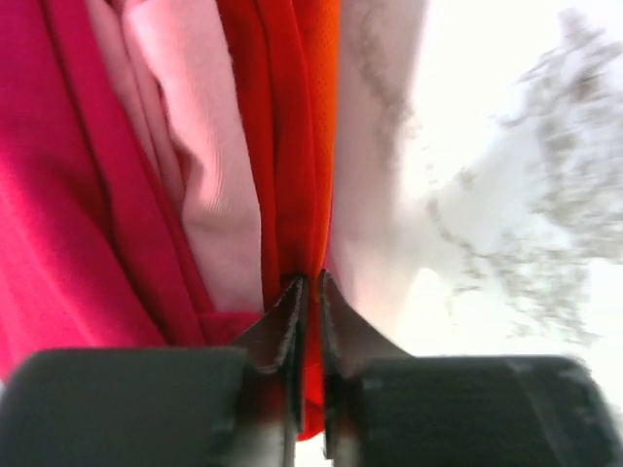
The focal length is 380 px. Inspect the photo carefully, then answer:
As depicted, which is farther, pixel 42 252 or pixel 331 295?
pixel 331 295

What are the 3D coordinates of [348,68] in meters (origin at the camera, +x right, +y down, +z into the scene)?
(0.012, -0.060, 0.138)

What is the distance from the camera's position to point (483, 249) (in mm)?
133

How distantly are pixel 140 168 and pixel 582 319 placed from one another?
0.464ft

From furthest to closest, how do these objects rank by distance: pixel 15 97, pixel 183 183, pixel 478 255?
pixel 478 255
pixel 183 183
pixel 15 97

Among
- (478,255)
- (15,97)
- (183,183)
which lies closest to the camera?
(15,97)

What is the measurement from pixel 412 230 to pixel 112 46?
111 mm

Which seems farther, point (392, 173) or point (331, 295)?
point (392, 173)

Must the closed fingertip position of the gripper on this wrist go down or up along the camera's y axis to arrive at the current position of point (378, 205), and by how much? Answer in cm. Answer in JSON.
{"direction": "up", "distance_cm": 3.0}

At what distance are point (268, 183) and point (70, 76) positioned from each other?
0.057 metres

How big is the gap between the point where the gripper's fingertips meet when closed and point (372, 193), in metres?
0.042

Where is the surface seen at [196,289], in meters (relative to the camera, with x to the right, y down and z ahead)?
(-0.034, 0.015, 0.108)

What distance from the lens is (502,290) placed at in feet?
0.440

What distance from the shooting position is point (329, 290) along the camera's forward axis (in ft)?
0.395

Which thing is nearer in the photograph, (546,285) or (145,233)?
(145,233)

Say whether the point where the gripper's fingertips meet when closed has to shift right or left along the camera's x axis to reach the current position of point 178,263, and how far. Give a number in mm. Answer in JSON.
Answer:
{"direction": "left", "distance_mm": 36}

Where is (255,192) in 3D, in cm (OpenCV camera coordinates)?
(-1.7, -1.2, 10.8)

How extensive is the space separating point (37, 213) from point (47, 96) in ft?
0.091

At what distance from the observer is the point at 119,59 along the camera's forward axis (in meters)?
0.096

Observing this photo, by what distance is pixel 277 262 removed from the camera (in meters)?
0.130

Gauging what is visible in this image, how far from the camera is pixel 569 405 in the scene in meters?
0.032

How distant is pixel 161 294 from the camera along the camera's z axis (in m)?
0.100

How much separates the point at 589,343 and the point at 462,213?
5.9cm

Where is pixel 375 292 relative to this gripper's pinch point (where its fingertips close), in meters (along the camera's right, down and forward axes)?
(0.027, 0.006, 0.017)

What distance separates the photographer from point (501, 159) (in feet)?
0.393

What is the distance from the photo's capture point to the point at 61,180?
90 millimetres

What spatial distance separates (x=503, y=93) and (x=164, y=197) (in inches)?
4.05
